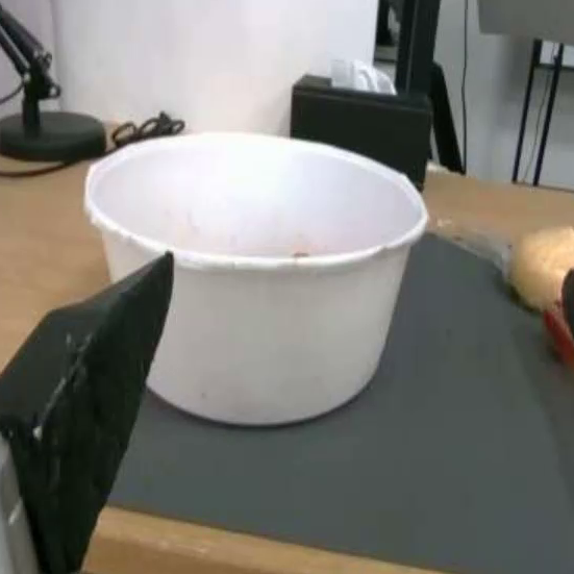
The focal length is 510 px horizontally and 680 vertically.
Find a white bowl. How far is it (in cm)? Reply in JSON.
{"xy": [291, 233], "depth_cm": 44.1}
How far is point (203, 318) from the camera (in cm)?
27.1
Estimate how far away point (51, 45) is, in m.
0.817
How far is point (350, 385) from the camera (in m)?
0.328
